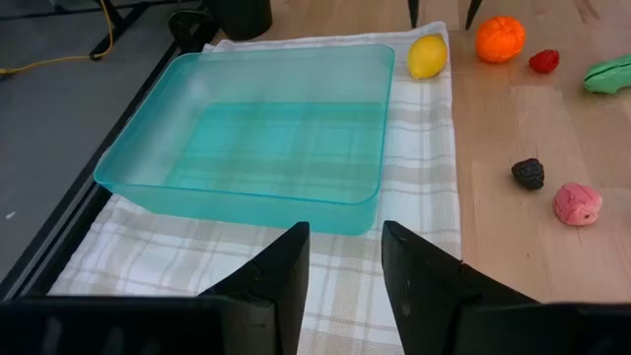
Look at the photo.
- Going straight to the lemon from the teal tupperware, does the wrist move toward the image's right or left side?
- right
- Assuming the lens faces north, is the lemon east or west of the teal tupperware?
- east
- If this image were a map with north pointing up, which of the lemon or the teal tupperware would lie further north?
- the lemon
